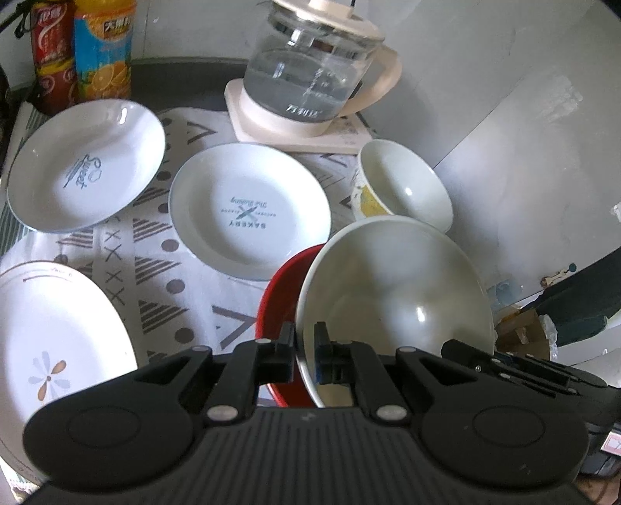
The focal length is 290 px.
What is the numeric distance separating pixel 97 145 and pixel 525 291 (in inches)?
44.05

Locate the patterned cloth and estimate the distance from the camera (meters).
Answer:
(155, 272), 0.252 meters

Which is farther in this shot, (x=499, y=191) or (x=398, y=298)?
(x=499, y=191)

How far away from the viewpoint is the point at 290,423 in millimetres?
56

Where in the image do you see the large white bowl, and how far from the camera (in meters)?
(396, 302), 0.220 meters

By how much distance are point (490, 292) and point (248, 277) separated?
682 mm

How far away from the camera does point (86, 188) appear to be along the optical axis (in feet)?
0.829

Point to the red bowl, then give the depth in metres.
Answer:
[277, 295], 0.215 metres

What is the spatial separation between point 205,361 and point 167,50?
460mm

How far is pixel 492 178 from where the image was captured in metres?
0.797

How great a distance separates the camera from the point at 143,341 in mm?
223

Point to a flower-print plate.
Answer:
(54, 342)

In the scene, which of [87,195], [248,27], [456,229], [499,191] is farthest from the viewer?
[456,229]

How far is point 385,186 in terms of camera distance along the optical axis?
418mm

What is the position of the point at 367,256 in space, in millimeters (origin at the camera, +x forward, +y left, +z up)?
(200, -43, 2)

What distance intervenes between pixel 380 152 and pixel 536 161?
667mm

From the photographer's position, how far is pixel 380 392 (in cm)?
6.8

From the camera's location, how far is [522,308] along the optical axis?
1079 mm

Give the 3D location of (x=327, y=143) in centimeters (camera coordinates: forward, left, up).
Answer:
(39.6, -3.1, 16.7)

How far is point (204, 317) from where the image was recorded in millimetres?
254
